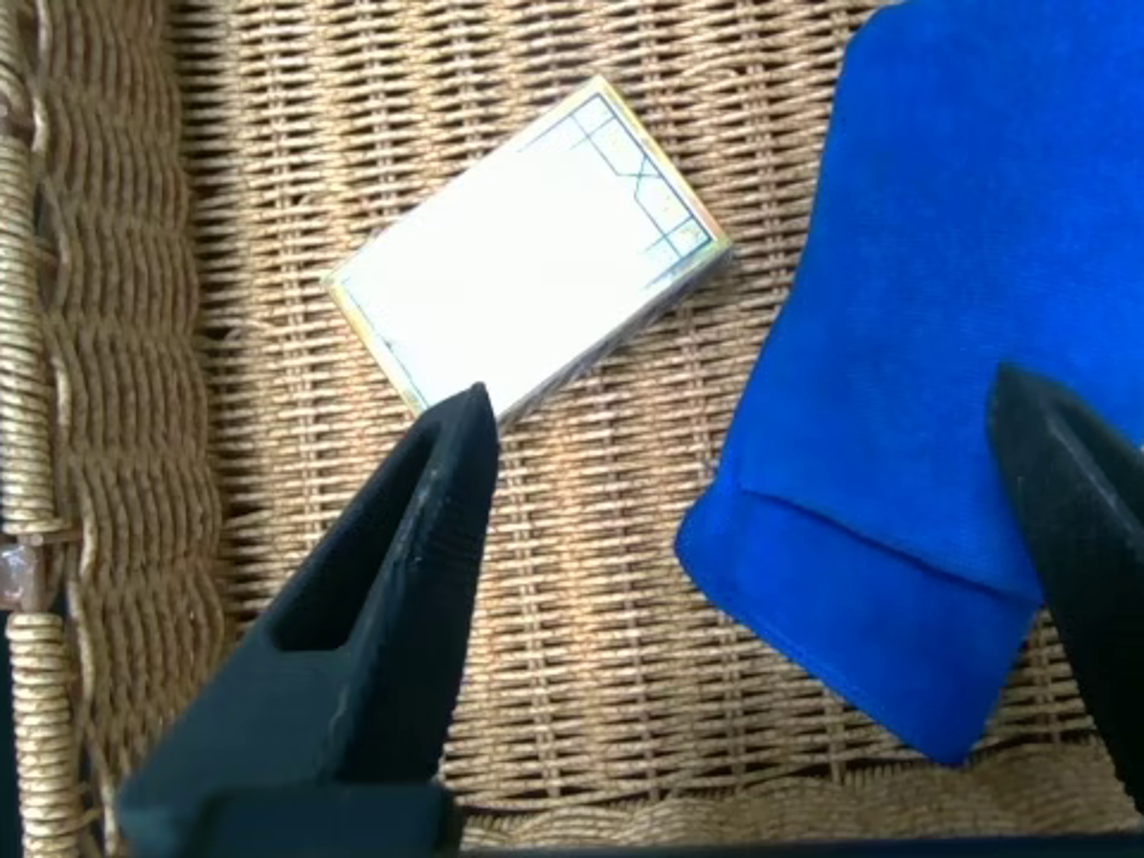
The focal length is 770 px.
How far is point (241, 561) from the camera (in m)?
0.225
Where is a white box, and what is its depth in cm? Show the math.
Pixel: (527, 282)
Endpoints: (385, 371), (670, 164)
Apparent span = sqrt((670 - 385)^2 + (371 - 164)^2) = 352 px
True span: about 9.7 cm
Depth = focal length * true span / apparent span = 770 * 9.7 / 352 = 21.2 cm
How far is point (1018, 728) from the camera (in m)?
0.214
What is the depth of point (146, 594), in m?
0.191
